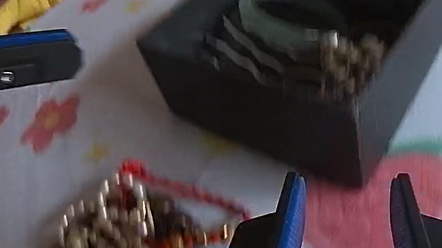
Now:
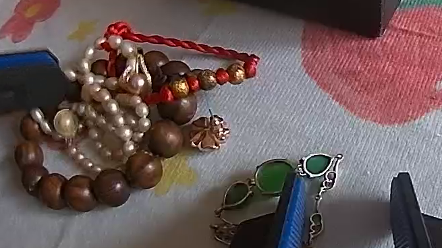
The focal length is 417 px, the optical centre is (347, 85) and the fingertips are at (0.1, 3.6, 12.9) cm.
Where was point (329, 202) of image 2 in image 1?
out of view
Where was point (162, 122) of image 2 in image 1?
out of view
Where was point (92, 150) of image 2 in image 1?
out of view
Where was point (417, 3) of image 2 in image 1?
[403, 150]
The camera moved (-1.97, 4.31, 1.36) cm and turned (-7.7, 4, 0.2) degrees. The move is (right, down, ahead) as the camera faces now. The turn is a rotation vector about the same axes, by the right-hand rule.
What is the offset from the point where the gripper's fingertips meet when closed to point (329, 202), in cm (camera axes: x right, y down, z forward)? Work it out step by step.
Match in image 1: out of view, so can't triangulate
Estimated depth ≈ 13.0 cm
Right of the camera ≈ -0.6 cm
Down from the camera ≈ 3.8 cm
From the fingertips = (right, down, depth) - fingertips = (-0.6, 3.8, 13.0) - (0.1, 3.6, 12.9) = (-0.7, 0.2, 0.1) cm
Is that point where the fingertips would close? yes
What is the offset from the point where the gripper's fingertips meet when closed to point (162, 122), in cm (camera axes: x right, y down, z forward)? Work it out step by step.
Match in image 1: out of view, so can't triangulate
Estimated depth ≈ 13.9 cm
Right of the camera ≈ -6.6 cm
Down from the camera ≈ 1.3 cm
From the fingertips = (right, down, depth) - fingertips = (-6.6, 1.3, 13.9) - (0.1, 3.6, 12.9) = (-6.7, -2.3, 1.0) cm
Is that point where the fingertips would close? no
